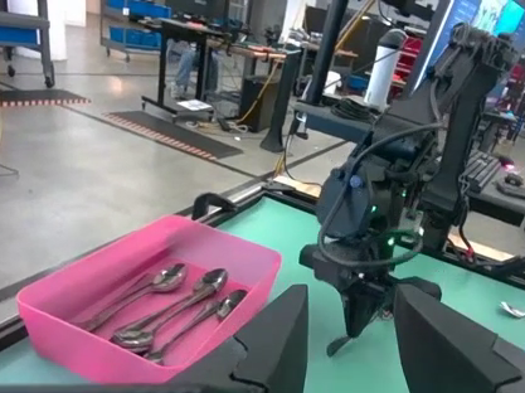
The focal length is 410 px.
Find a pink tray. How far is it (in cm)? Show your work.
Pixel: (76, 291)
Opposite edges: (47, 358), (264, 248)
Size in the image = √((264 − 47)² + (358 − 248)²) = 243 px
Actual size ≈ 28.2 cm
Distance from the camera = focal length × actual size / size in the image = 410 × 28.2 / 243 = 47.6 cm
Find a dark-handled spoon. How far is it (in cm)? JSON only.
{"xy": [131, 338], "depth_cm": 45.1}
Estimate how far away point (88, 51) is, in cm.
593.0
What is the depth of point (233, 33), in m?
4.69
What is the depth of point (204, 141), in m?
4.12
